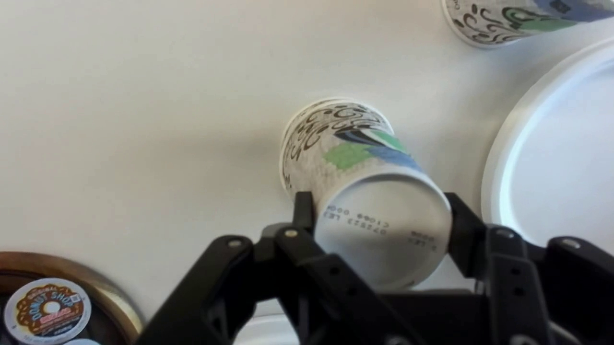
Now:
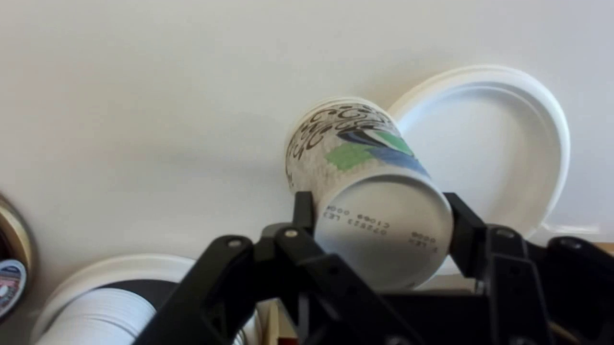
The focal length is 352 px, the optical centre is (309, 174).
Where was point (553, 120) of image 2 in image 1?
out of view
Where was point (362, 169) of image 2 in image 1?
moved
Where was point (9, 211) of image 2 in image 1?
[117, 295]
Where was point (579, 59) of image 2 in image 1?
out of view
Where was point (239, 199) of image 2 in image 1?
hidden
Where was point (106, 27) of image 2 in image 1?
[187, 83]
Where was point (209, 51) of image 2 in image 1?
[297, 87]
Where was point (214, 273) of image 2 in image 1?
on the gripper
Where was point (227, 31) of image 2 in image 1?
[314, 60]
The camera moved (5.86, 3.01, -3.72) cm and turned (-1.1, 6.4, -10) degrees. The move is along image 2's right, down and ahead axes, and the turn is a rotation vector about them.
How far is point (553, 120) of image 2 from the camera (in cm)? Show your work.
Same point in image 1: out of view, so can't triangulate
Depth ≈ 34.1 cm
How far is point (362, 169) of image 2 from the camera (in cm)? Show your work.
Same point in image 1: it moved, so can't triangulate
Depth ≈ 14.4 cm
